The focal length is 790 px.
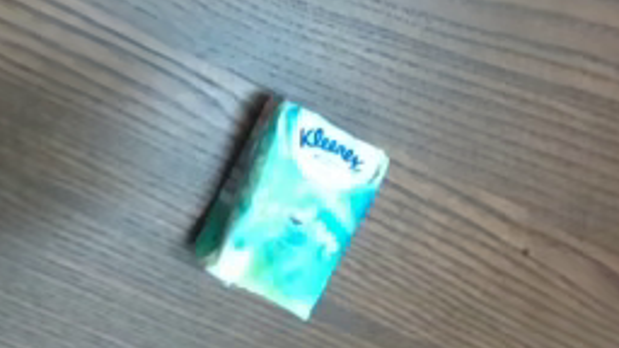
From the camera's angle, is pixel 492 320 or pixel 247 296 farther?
pixel 492 320

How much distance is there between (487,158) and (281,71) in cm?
10.4

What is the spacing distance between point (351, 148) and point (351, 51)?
1.98 inches

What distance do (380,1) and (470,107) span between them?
0.064 meters

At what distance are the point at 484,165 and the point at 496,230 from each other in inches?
1.21

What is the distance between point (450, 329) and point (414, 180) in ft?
0.234

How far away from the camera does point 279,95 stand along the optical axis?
333 mm

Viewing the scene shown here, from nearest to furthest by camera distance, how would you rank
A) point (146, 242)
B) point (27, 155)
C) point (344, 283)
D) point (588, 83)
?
1. point (27, 155)
2. point (146, 242)
3. point (344, 283)
4. point (588, 83)

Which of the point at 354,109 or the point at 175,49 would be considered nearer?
the point at 175,49

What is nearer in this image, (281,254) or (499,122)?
(281,254)

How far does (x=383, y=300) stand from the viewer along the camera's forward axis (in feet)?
1.194

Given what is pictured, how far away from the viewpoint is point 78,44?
0.302 meters

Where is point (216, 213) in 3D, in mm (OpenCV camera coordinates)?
(-38, 16, 322)

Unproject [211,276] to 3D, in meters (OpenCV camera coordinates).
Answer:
(-0.042, 0.043, 0.336)

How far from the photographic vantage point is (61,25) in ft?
0.981

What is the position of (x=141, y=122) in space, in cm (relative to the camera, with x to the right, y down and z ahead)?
(-6.9, -2.1, 31.6)

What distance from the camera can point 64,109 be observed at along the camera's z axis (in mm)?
305

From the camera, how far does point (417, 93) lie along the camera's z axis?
0.353 m

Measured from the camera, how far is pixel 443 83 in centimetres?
35.7

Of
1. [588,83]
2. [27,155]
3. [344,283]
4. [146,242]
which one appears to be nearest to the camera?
[27,155]

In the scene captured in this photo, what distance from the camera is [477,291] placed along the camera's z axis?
37.9 centimetres

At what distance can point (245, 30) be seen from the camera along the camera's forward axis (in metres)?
0.324

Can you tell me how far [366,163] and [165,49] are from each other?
0.092 meters
